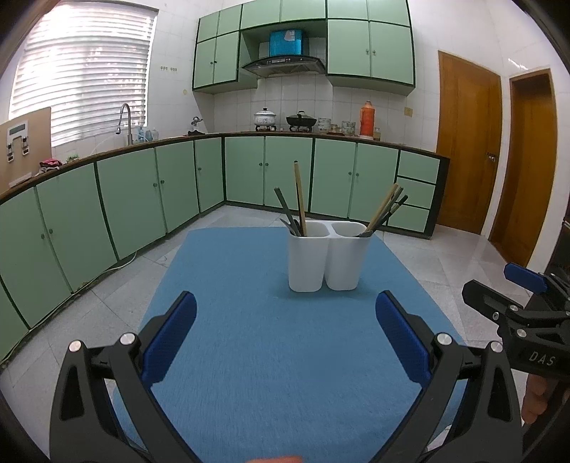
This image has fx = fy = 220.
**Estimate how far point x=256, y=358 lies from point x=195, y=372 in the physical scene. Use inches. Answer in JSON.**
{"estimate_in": 3.6}

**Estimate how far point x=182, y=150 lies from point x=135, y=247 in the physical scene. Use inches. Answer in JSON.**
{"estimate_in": 33.7}

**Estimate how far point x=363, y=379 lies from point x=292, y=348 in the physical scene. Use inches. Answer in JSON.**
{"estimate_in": 4.6}

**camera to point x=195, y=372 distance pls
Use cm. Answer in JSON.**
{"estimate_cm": 24.5}

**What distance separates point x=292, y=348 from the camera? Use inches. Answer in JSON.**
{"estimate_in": 11.7}

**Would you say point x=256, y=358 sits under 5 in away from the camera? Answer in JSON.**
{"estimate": false}

